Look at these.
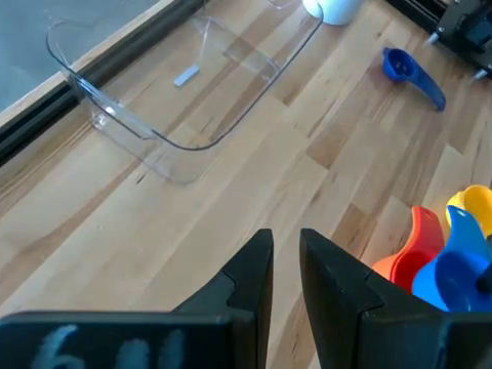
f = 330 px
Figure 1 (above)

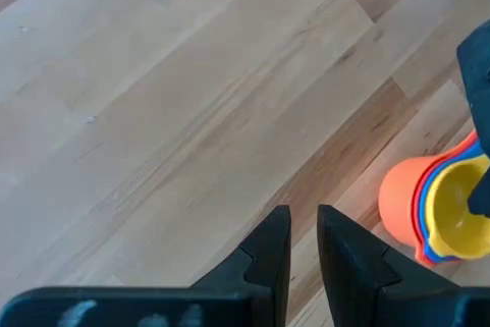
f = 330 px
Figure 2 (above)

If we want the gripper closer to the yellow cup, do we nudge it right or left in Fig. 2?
right
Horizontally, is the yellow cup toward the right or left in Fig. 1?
right
